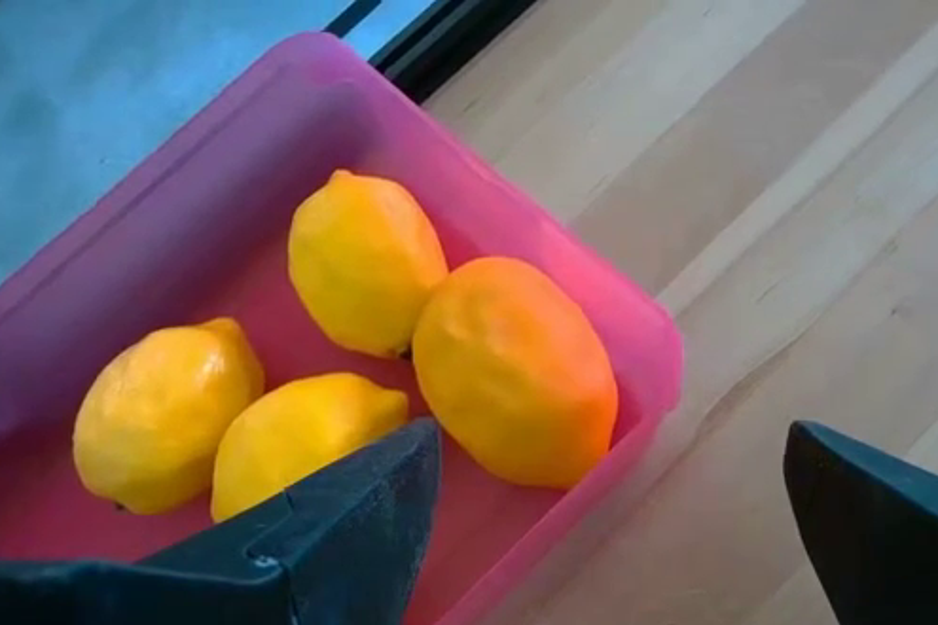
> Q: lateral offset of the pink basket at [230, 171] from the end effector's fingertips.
Maybe 13.2 centimetres to the left.
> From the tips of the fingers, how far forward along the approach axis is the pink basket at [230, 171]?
It's 13.7 centimetres.
